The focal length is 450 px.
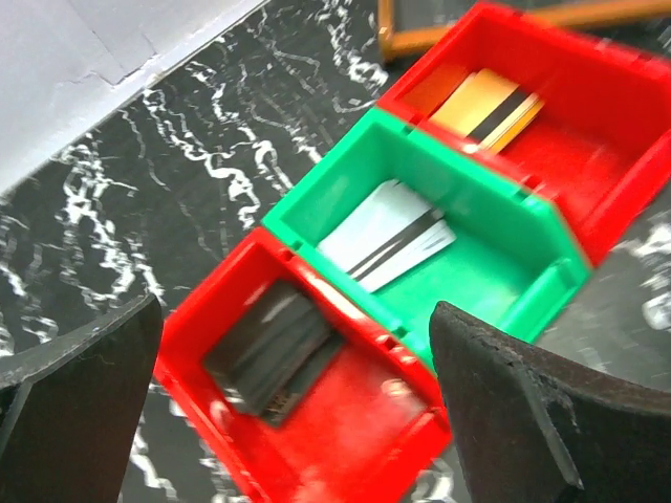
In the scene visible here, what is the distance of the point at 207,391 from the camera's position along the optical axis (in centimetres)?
30.5

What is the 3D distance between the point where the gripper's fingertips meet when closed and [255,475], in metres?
0.15

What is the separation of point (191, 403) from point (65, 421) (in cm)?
19.5

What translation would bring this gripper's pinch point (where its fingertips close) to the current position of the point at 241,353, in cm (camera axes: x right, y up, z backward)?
(-5.6, -5.8, -18.7)

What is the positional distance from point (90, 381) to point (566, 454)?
9.4cm

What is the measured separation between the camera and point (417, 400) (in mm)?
317

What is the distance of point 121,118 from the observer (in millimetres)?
502

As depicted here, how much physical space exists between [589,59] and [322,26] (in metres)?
0.28

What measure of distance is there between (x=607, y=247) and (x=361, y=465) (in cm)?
21.6

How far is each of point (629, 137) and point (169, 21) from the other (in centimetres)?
46.3

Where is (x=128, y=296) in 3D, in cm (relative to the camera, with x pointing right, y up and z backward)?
(-19.1, -4.1, -40.3)

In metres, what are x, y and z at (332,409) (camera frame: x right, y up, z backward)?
(-0.002, -0.114, -0.326)

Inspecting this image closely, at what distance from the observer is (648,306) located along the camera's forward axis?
31.8cm

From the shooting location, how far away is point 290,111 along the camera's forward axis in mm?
452

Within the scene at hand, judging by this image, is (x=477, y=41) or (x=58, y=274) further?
(x=58, y=274)

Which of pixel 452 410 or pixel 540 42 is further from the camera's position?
pixel 540 42

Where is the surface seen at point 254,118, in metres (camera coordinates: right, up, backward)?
(-0.083, 0.135, -0.458)

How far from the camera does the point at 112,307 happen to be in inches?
15.82

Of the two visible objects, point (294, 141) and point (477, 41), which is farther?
point (294, 141)

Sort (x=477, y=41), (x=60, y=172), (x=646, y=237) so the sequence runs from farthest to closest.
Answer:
(x=60, y=172), (x=477, y=41), (x=646, y=237)

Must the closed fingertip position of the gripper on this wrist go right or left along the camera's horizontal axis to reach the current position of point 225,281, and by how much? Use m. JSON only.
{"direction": "left", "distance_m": 0.061}

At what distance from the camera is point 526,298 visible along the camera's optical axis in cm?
29.1

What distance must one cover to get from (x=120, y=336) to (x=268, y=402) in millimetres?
225

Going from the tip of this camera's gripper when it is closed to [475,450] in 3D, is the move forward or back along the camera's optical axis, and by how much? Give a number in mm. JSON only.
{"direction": "back", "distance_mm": 35}

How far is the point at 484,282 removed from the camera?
34.2 cm

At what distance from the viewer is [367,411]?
321mm

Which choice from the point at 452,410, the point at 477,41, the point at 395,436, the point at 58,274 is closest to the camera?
the point at 452,410
